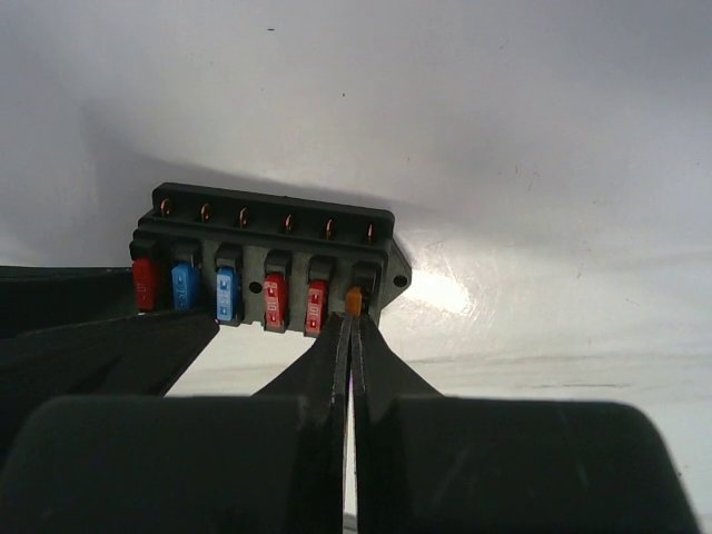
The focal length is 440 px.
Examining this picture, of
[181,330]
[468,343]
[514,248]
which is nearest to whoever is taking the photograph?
[181,330]

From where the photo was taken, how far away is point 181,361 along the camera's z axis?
0.486 feet

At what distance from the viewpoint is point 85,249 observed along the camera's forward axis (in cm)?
19.1

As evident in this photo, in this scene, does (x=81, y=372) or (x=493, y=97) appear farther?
(x=493, y=97)

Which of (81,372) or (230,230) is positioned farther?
(230,230)

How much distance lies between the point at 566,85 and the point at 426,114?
4.6 cm

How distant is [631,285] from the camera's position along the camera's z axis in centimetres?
17.4

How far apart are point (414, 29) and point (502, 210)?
0.070 meters

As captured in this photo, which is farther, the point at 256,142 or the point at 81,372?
the point at 256,142

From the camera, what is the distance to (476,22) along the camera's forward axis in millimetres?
136

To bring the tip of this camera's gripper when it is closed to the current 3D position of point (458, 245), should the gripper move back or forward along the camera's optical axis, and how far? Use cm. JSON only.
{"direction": "forward", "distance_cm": 2.4}

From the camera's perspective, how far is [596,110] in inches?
5.68

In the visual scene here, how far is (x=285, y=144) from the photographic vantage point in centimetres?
16.0

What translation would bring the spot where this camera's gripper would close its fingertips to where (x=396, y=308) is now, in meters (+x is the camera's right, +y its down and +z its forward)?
(0.022, -0.001, 0.041)

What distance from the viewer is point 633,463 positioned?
0.101 feet

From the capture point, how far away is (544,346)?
19.2 cm

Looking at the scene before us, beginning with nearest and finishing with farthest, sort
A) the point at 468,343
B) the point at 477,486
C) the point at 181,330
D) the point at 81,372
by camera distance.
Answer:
1. the point at 477,486
2. the point at 81,372
3. the point at 181,330
4. the point at 468,343

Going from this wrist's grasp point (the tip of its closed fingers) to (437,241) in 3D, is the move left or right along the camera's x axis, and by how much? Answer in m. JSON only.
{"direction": "right", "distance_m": 0.037}

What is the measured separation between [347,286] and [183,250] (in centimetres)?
5.8

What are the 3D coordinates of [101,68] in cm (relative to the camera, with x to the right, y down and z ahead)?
(-9.1, -7.1, 15.3)

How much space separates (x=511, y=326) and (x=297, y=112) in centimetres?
12.3

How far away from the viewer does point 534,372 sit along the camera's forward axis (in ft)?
0.654

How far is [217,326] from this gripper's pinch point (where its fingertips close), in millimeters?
48

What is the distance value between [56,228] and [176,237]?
0.246 ft

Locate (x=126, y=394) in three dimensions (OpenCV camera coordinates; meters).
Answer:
(-0.071, 0.038, 0.132)

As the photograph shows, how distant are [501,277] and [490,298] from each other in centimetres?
1.1

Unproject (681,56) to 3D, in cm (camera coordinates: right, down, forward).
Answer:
(10.0, -6.7, 13.5)
